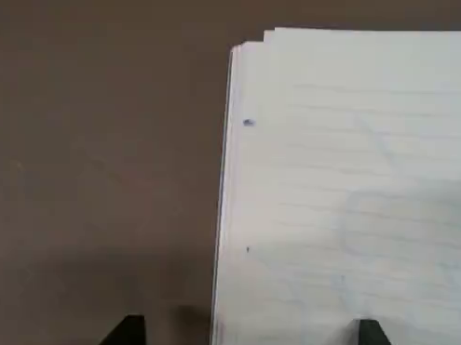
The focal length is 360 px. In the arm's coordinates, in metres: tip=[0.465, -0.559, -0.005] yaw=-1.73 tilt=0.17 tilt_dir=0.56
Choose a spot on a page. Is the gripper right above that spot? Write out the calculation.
Page: at (411, 285)
Spot straight below the gripper: (253, 322)
Error right in the image ≈ 0.064 m
Error up in the image ≈ 0.019 m
Image right, in the arm's axes = (cos(yaw), sin(yaw)) = (cos(-1.73), sin(-1.73)) = (-0.159, -0.987)
Image up, in the arm's axes = (-sin(yaw), cos(yaw)) = (0.987, -0.159)
Move = error right × image right + error up × image up = 0.064 × (-0.159, -0.987) + 0.019 × (0.987, -0.159) = (0.009, -0.066) m
New position = tip + move = (0.465, -0.559) + (0.009, -0.066) = (0.474, -0.625) m
Distance to move = √(0.009² + (-0.066)²) = 0.067 m
Lined up (within 0.02 m)? 0.067 ≥ 0.02, so no
